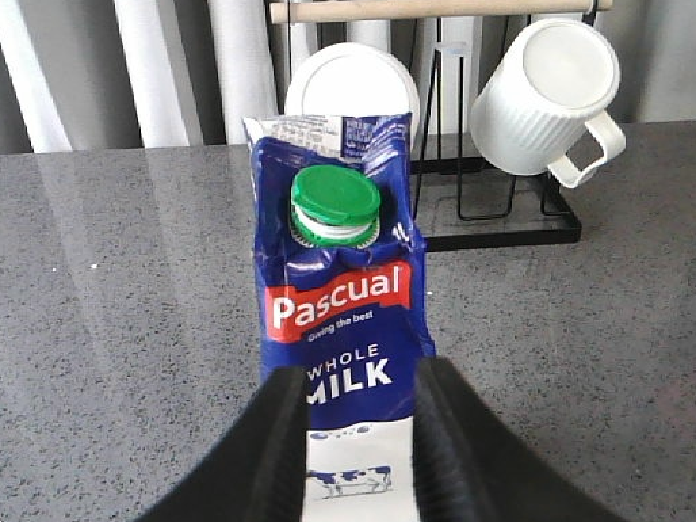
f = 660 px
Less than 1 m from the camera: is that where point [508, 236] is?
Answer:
yes
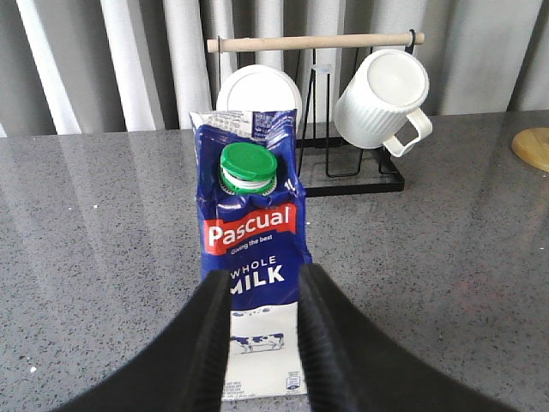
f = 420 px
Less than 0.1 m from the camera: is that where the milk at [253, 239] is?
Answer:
no
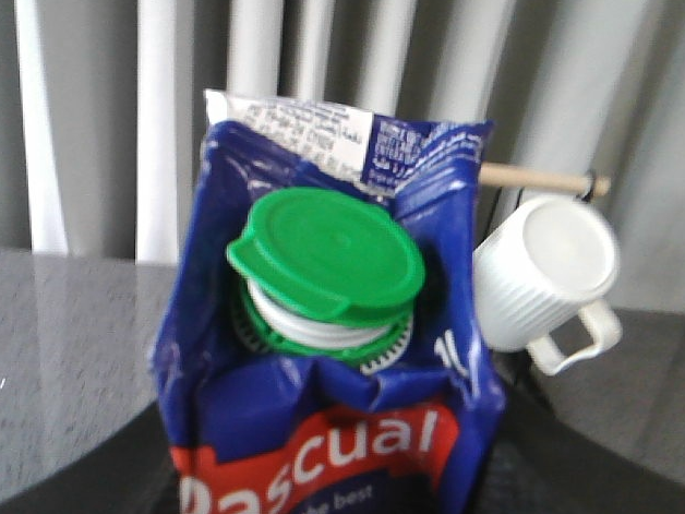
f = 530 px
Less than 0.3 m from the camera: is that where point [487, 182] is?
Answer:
no
